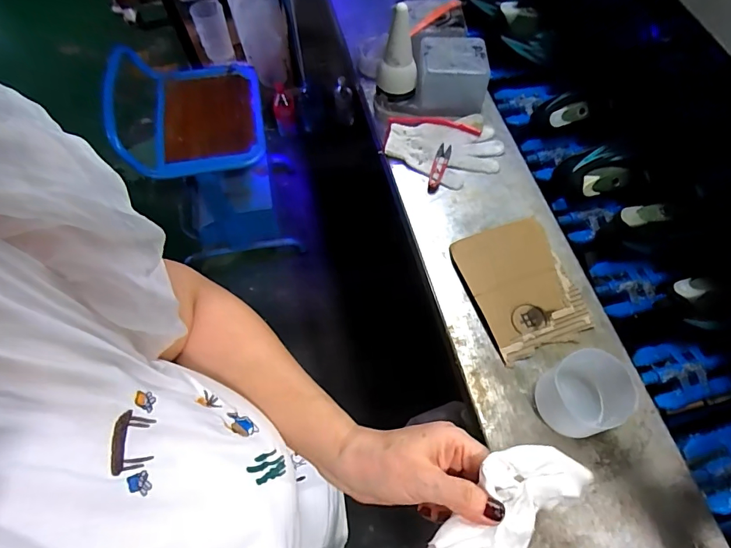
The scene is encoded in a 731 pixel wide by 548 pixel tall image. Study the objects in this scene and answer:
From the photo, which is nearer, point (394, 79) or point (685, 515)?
point (685, 515)

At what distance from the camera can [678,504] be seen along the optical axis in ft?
1.689

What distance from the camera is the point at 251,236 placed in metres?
1.525

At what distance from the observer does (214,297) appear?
38.7 cm

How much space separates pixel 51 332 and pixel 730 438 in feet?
2.653

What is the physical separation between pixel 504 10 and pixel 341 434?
0.894 m

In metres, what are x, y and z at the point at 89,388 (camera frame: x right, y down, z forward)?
(-0.122, 0.051, 0.199)

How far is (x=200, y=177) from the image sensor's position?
1.328 m

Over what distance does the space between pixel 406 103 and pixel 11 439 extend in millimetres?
775

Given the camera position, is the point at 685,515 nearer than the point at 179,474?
No

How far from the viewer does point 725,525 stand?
0.724 m

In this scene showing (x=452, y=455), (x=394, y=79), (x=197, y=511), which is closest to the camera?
(x=197, y=511)

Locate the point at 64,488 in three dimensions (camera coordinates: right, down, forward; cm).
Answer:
(-12.3, 8.8, 18.2)

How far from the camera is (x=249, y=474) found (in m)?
0.259

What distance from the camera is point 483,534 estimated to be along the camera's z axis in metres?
0.275

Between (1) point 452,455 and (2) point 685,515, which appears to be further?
(2) point 685,515

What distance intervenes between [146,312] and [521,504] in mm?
273

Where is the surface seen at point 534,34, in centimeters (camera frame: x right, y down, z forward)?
(33.9, -47.9, 86.5)

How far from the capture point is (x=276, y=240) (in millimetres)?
1554

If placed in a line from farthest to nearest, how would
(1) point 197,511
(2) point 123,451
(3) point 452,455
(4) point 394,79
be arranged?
(4) point 394,79 → (3) point 452,455 → (1) point 197,511 → (2) point 123,451

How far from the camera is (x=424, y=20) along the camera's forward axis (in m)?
0.787

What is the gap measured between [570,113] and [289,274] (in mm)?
1156
